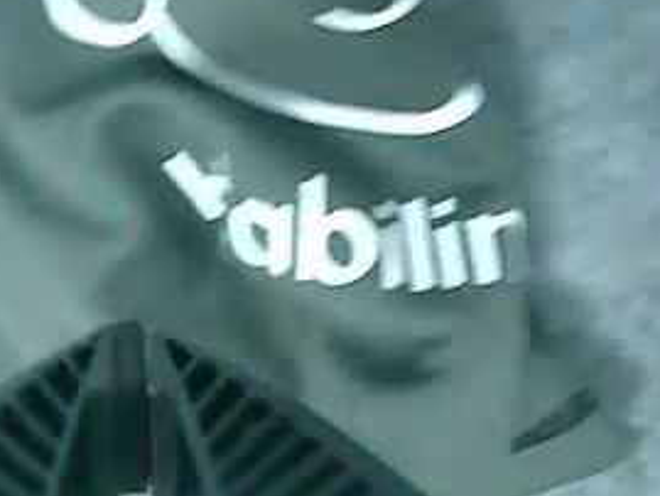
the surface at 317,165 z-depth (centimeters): 19.6
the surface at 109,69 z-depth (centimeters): 18.8
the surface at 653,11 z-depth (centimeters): 22.1
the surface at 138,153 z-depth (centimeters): 19.2
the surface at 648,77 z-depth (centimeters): 22.6
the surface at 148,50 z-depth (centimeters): 18.6
